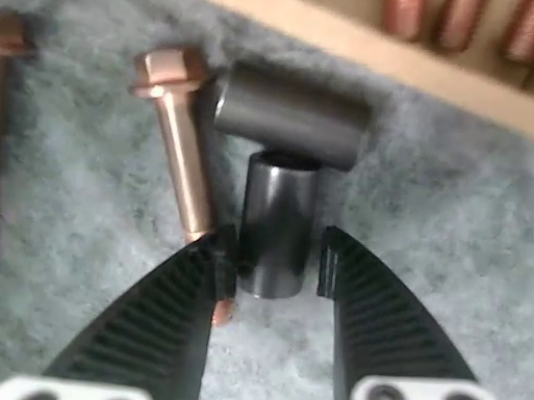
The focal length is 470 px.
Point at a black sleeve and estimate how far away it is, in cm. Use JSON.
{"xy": [278, 218], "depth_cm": 10.9}
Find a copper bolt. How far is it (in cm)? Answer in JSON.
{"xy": [182, 147], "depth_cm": 11.2}
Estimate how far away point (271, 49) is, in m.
0.12
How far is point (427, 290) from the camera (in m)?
0.12
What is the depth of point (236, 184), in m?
0.12
